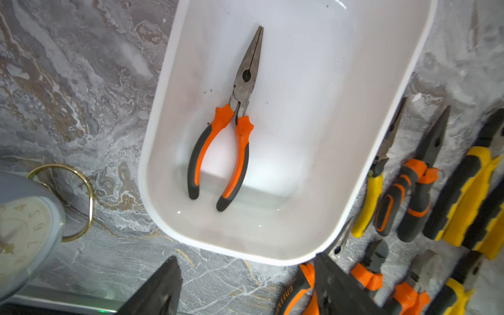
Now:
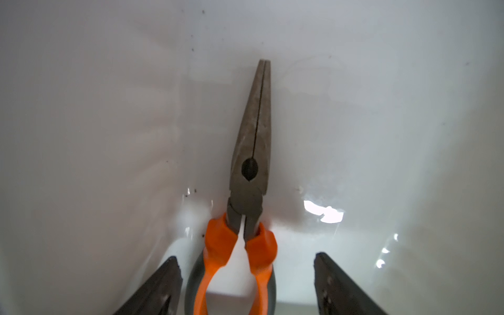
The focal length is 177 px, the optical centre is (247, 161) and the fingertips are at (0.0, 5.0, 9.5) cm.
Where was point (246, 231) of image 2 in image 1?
[238, 113]
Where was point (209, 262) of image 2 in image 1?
[216, 124]
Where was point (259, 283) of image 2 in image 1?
[241, 145]
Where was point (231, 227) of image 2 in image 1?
[231, 107]
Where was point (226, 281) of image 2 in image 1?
[215, 163]
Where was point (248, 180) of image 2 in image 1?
[245, 82]
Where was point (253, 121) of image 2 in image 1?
[252, 51]
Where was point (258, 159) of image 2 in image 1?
[251, 71]
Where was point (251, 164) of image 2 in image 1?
[248, 73]
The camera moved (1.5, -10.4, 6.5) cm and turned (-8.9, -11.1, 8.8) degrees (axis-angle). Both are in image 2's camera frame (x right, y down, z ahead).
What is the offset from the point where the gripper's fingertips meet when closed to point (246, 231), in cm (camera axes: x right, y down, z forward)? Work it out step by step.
Same point in image 1: (238, 113)
Lens distortion: small
Without the rotation = (238, 113) rotated by (8.9, 11.1, -8.8) degrees = (263, 81)
Parallax in y = 81 - 231 = -150 px
Pixels from centre = 81 - 161 = -80 px
Depth = (focal length · move down - pixels from centre · move ahead) / parallax = (177 · (-10.4) - (-80) · 6.5) / (-150) = (-1840.8 - (-520)) / (-150) = -1320.8 / (-150) = 8.8 cm
Right of the camera ≈ -0.1 cm
Down from the camera ≈ 3.3 cm
From the fingertips = (right, down, depth) - fingertips = (-0.1, 3.3, 8.8) - (0.0, 5.0, 9.5) = (-0.1, -1.7, -0.7) cm
Would the fingertips close on that exact spot? no
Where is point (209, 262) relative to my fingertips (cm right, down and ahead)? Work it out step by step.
Same point in image 1: (216, 124)
Lens distortion: small
Without the rotation = (216, 124) rotated by (8.9, 11.1, -8.8) degrees = (242, 98)
Parallax in y = 98 - 262 = -164 px
Pixels from centre = 98 - 161 = -63 px
Depth = (focal length · move down - pixels from centre · move ahead) / parallax = (177 · (-10.4) - (-63) · 6.5) / (-164) = (-1840.8 - (-409.5)) / (-164) = -1431.3 / (-164) = 8.7 cm
Right of the camera ≈ -1.9 cm
Down from the camera ≈ 4.7 cm
From the fingertips = (right, down, depth) - fingertips = (-1.9, 4.7, 8.7) - (0.0, 5.0, 9.5) = (-1.9, -0.3, -0.8) cm
Would the fingertips close on that exact spot? yes
